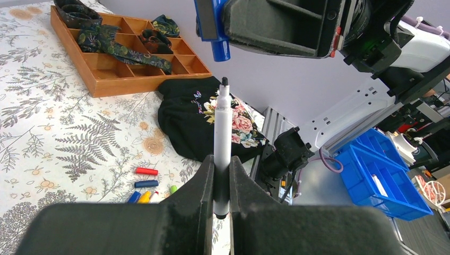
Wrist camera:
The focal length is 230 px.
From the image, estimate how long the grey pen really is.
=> 0.077 metres.
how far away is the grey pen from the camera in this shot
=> 0.119 metres.
